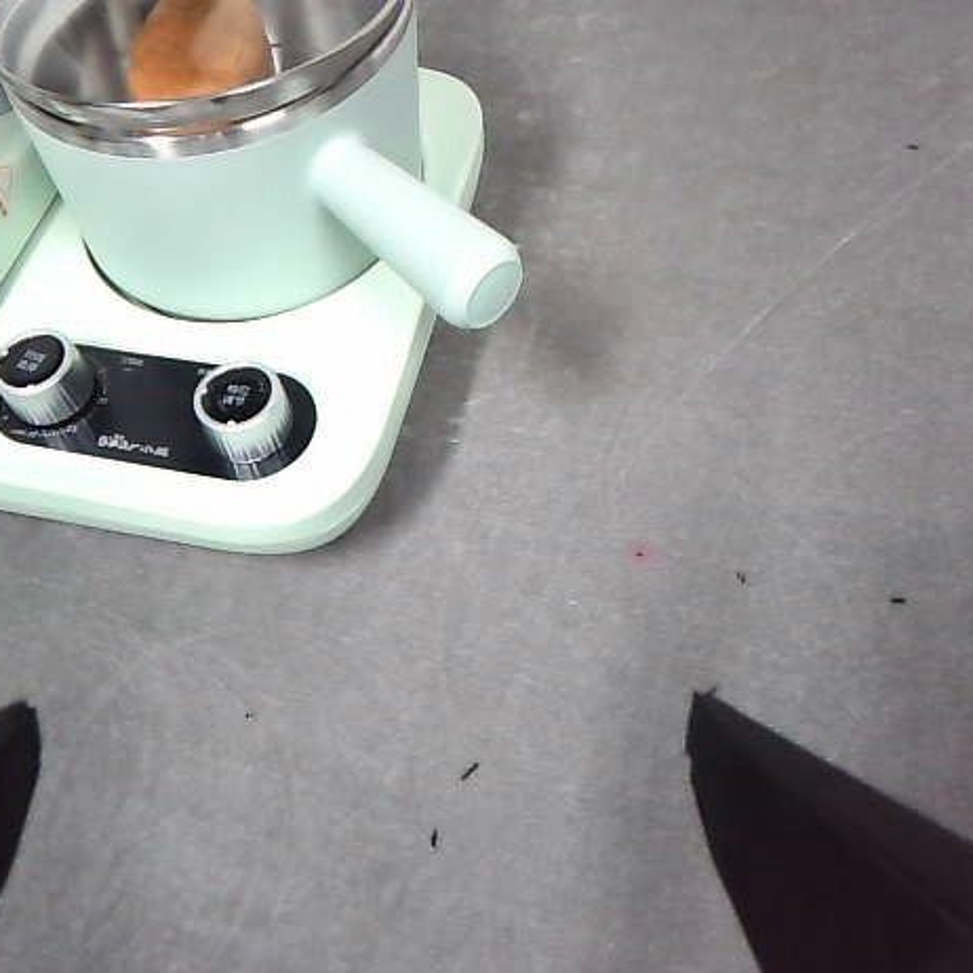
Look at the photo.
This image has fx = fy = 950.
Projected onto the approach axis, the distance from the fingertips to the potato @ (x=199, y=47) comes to 28.5 cm.
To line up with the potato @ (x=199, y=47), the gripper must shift left.
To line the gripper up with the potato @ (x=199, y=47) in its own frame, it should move 6.1 cm to the left and 10.1 cm up.
